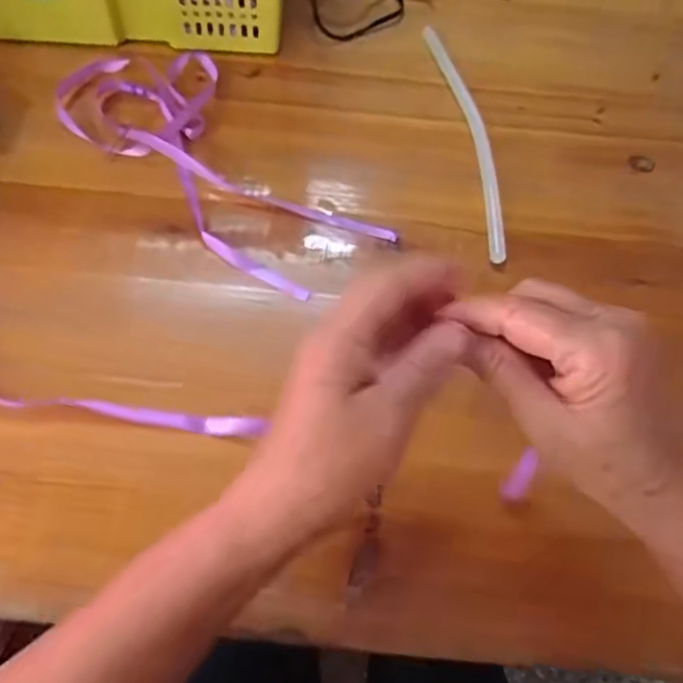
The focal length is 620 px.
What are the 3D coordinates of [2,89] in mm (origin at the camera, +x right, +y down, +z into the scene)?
(-302, -224, 553)

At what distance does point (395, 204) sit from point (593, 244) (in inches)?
6.31

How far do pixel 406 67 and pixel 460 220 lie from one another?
0.203m

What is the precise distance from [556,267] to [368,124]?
215mm

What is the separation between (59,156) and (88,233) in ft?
0.315

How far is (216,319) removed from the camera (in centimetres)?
43.4

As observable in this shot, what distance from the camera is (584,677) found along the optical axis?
1004 millimetres

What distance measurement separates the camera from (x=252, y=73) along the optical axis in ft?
1.915

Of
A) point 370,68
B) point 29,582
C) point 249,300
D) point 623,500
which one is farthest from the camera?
point 370,68

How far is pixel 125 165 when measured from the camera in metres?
0.507

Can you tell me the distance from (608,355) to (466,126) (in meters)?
0.361

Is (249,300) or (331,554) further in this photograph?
(249,300)

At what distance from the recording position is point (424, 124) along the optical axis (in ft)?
1.830

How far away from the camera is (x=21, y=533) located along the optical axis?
0.344 m

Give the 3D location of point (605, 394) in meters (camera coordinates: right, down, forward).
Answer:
(0.105, 0.021, 0.247)

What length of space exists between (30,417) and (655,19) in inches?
28.39

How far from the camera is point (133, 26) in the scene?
58.7cm

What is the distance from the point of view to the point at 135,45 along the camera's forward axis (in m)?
0.599

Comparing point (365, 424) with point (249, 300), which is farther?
point (249, 300)

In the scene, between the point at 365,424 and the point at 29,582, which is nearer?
the point at 365,424

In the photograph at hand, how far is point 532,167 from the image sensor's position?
53.3cm

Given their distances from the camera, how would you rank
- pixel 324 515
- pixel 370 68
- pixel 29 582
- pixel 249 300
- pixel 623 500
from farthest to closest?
pixel 370 68 → pixel 249 300 → pixel 29 582 → pixel 623 500 → pixel 324 515

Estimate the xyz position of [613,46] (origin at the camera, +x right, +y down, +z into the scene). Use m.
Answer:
(0.283, -0.307, 0.645)
